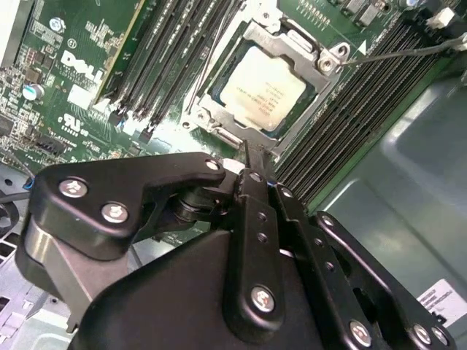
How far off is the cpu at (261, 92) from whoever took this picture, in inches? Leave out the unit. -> 7.1
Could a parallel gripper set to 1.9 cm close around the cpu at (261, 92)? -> No.
